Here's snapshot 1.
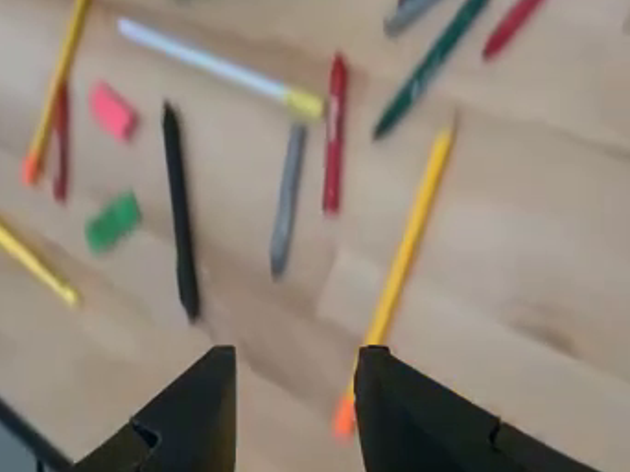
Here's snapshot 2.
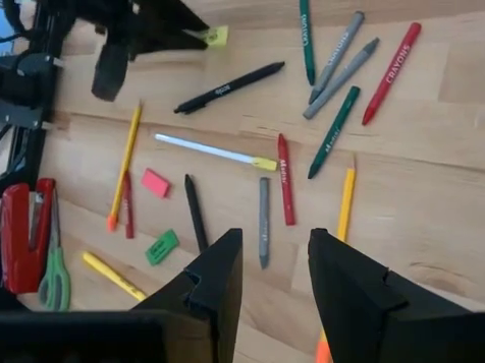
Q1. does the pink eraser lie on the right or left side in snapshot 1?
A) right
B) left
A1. B)

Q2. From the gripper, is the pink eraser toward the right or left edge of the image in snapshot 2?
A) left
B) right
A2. A)

